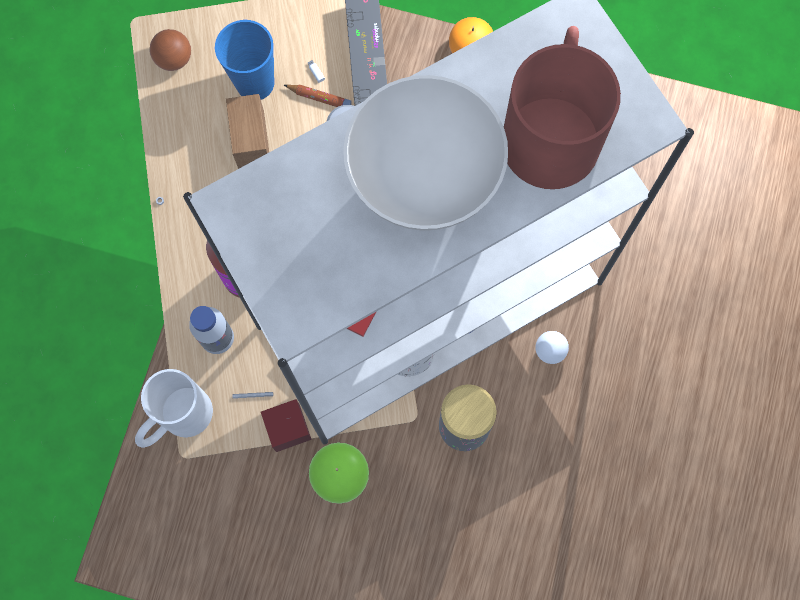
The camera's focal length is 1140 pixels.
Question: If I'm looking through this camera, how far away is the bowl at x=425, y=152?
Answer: 1.02m

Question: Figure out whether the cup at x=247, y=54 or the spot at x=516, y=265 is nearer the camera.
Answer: The spot at x=516, y=265

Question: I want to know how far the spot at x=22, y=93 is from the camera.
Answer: 2.42m

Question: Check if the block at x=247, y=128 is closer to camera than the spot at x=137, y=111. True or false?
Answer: True

